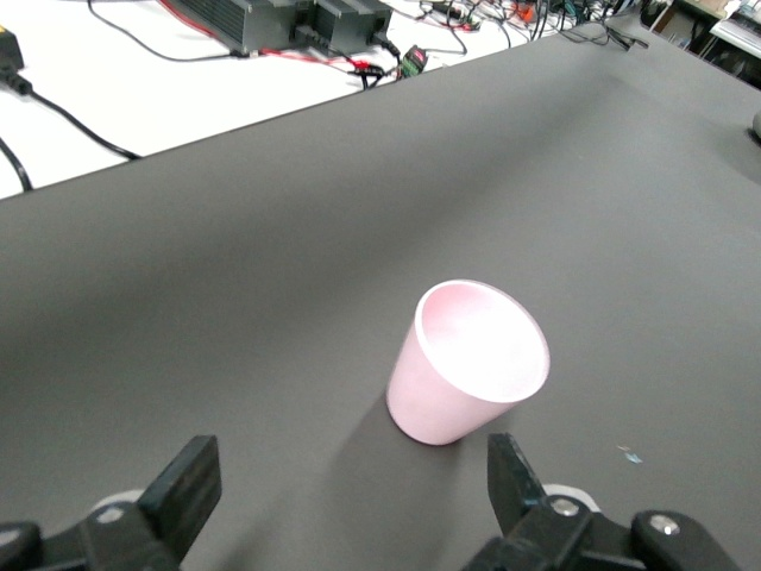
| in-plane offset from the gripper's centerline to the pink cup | Right by 6.5 cm / up by 1.1 cm |
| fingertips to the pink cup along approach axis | 12.1 cm |
